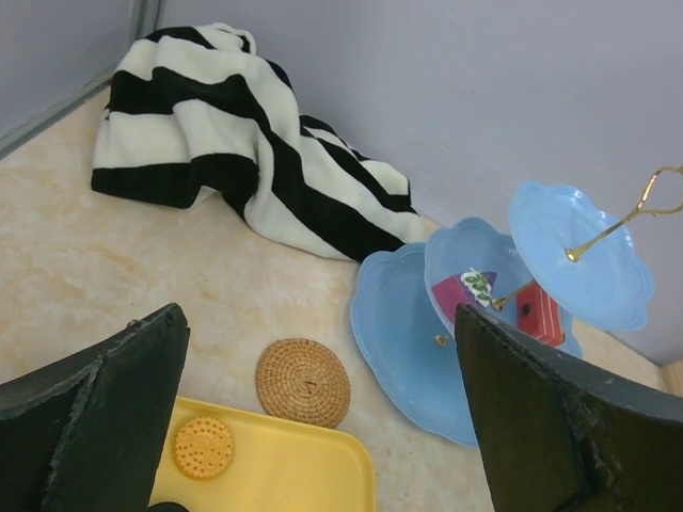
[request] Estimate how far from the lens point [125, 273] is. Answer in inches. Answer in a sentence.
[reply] The distance from the camera to point [125, 273] is 16.9 inches.
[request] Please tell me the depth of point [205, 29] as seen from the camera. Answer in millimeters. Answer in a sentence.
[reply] The distance from the camera to point [205, 29] is 554 millimeters.
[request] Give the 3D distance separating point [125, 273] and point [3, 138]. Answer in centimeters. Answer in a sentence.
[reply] The estimated distance from point [3, 138] to point [125, 273] is 23.5 centimeters.
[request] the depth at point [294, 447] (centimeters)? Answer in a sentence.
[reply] From the lens, point [294, 447] is about 40.6 centimeters away.
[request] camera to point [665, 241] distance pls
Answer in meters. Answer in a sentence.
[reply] Measured from the camera, point [665, 241] is 0.671 meters away.
